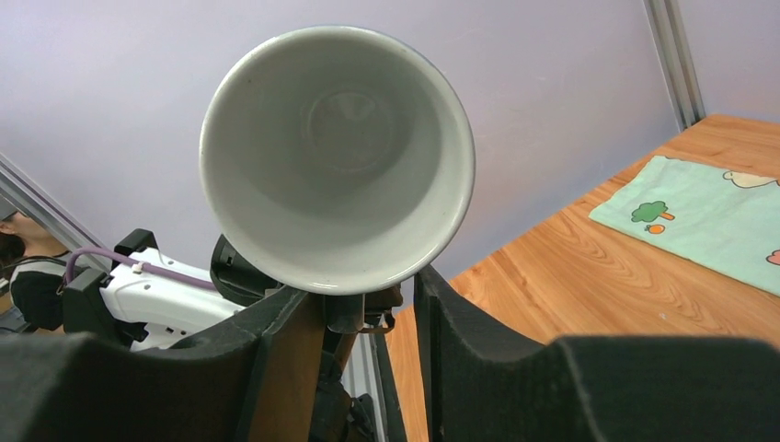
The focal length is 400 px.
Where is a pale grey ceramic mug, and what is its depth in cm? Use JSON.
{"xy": [337, 143], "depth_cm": 13.9}
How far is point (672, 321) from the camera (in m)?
0.453
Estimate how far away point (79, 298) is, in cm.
36.5
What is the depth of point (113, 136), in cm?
62.1
